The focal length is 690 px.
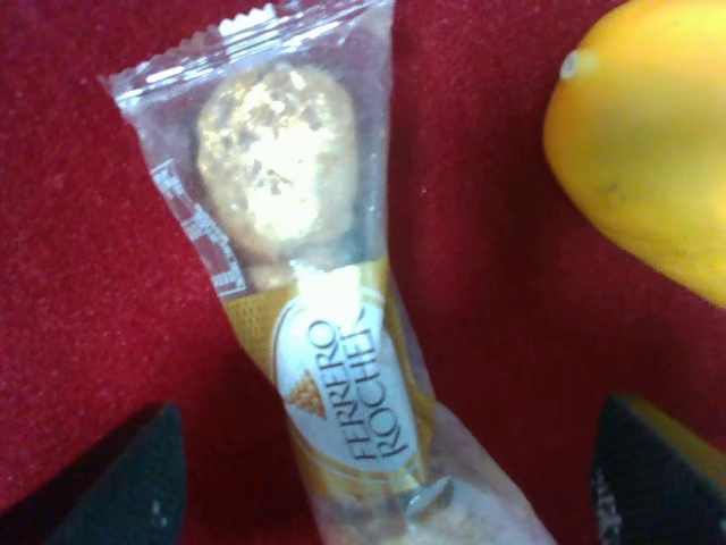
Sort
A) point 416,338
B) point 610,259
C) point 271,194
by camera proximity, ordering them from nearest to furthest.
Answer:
point 271,194
point 416,338
point 610,259

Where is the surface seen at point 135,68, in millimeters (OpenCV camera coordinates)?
(-46, -40, 140)

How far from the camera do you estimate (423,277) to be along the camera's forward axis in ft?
0.549

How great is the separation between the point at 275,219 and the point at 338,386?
1.31 inches

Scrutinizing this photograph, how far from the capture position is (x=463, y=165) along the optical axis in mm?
169

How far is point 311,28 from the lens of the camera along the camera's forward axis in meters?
0.131

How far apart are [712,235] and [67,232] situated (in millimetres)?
127

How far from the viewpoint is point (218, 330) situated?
0.503 ft

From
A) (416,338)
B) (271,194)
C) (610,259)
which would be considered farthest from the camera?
(610,259)

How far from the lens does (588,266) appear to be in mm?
181

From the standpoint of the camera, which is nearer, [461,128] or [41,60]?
[41,60]

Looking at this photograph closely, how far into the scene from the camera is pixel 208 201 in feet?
0.435

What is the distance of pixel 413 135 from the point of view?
164mm

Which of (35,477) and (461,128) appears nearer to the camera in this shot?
(35,477)

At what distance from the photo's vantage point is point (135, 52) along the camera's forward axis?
14.4cm

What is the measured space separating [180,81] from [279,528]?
10.0 cm

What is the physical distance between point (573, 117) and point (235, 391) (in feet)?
0.303

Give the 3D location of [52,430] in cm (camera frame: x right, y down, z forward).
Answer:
(-6.4, 3.3, 14.4)

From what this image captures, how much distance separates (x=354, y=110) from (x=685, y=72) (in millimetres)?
60

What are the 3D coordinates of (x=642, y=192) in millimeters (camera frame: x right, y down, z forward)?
(54, -15, 133)

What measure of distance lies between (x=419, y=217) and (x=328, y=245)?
4.4 cm

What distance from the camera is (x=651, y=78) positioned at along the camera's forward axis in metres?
0.128

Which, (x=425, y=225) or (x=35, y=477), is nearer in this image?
(x=35, y=477)
